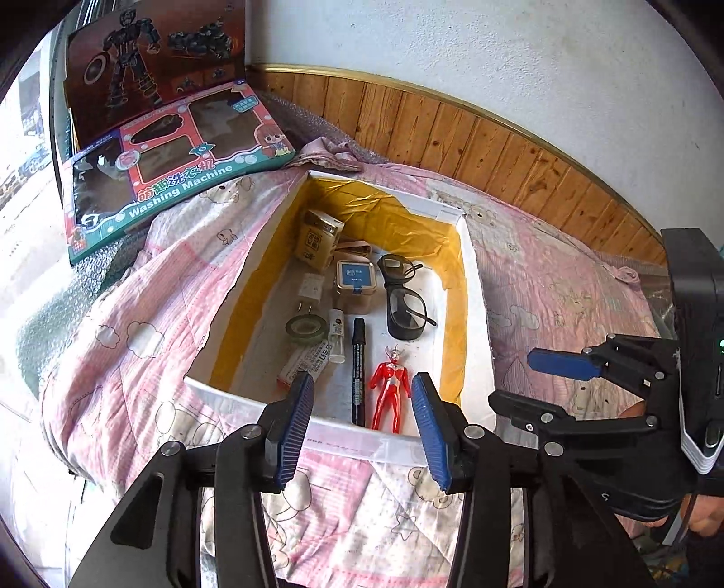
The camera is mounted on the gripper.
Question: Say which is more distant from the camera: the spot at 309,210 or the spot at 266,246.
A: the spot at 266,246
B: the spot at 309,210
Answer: B

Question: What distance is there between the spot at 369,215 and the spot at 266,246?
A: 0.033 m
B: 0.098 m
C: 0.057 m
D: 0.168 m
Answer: D

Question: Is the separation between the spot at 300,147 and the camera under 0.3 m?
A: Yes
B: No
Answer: B

